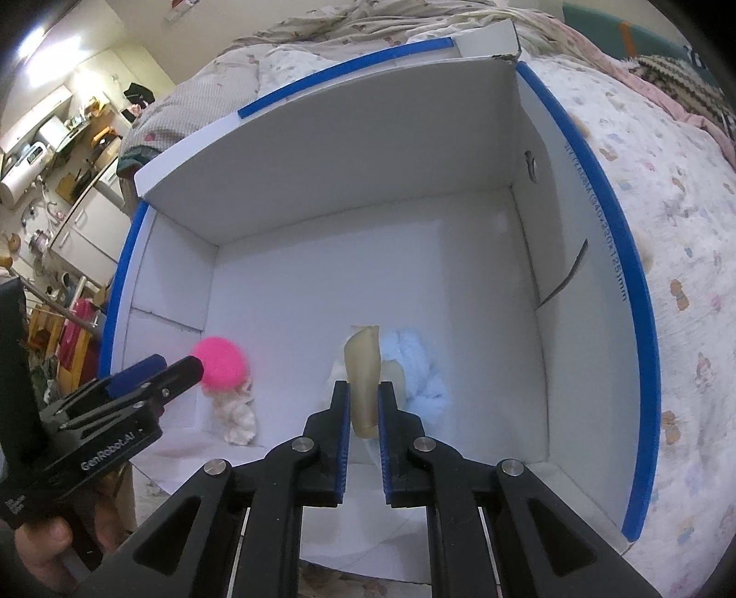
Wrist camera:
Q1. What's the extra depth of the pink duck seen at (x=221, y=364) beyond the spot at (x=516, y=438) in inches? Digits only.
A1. 2

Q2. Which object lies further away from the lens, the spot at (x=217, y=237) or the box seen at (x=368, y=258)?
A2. spot at (x=217, y=237)

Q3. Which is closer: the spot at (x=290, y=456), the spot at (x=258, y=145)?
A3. spot at (x=290, y=456)

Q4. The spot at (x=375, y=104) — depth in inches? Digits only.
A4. 5

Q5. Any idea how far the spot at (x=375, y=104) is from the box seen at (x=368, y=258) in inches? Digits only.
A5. 5

